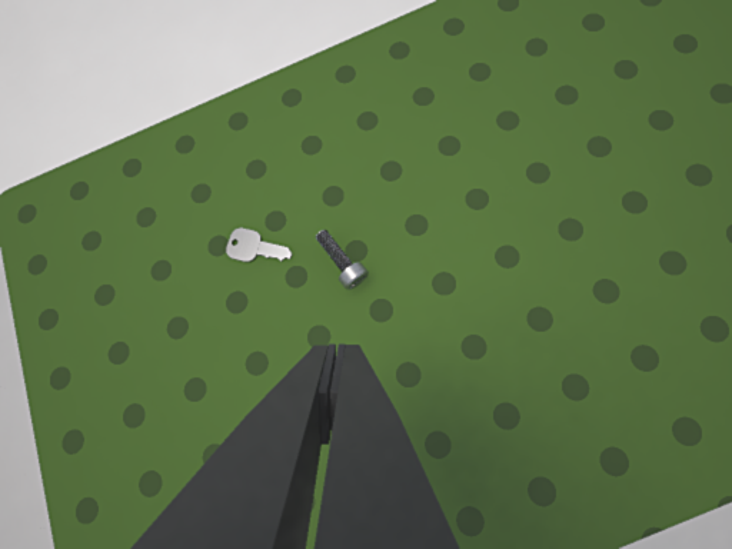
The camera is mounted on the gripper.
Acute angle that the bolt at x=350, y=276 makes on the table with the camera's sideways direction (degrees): 53 degrees
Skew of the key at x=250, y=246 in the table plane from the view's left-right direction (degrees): 16 degrees
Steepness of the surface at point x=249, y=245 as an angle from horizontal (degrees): 0 degrees
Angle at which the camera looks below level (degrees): 74 degrees
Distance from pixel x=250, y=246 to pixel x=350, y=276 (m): 0.06 m
